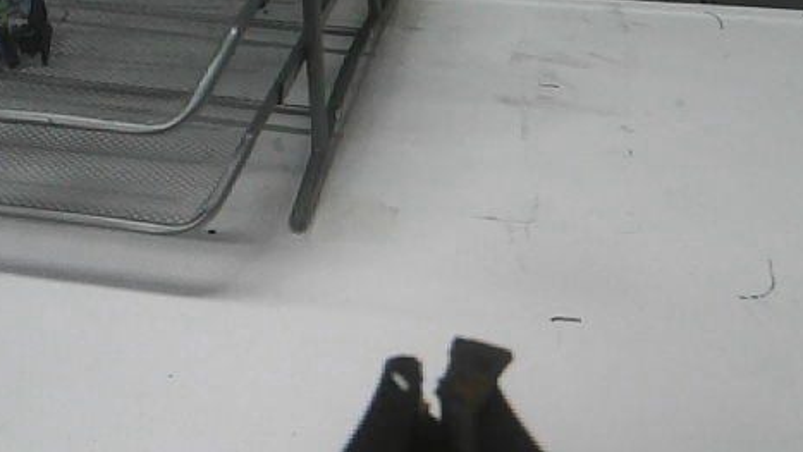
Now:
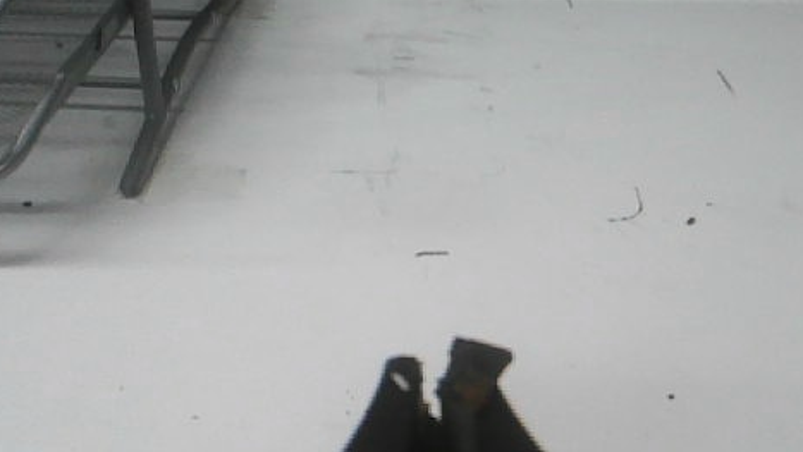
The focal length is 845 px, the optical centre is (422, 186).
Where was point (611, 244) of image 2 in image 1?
[739, 326]
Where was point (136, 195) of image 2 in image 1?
[303, 230]
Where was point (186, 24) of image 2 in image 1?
[349, 41]
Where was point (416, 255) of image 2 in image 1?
[551, 319]
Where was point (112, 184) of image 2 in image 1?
[282, 216]
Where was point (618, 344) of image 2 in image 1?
[736, 440]
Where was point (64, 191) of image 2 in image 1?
[241, 220]
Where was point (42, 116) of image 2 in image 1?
[232, 175]
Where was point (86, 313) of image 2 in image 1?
[263, 353]
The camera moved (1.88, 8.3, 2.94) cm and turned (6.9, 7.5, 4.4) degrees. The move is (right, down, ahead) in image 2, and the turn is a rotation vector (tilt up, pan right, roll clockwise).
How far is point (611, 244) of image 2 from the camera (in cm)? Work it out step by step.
Match in image 1: (739, 326)
Lens distortion: small
Without the rotation = (739, 326) rotated by (-6.9, -7.5, -4.4) degrees = (638, 405)
Parallax in y = 405 - 244 = 161 px
Pixels from centre = 405 - 186 = 219 px
Depth = (focal length * move down - pixels from centre * move ahead) / parallax = (845 * 8.3 - 219 * 2.94) / 161 = (7013.5 - 643.86) / 161 = 6369.64 / 161 = 39.6 cm
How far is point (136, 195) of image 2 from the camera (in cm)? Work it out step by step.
Match in image 1: (303, 230)
Lens distortion: small
Without the rotation = (303, 230) rotated by (-6.9, -7.5, -4.4) degrees = (193, 350)
Parallax in y = 350 - 195 = 155 px
Pixels from centre = 350 - 186 = 164 px
Depth = (focal length * move down - pixels from centre * move ahead) / parallax = (845 * 8.3 - 164 * 2.94) / 155 = (7013.5 - 482.16) / 155 = 6531.34 / 155 = 42.1 cm
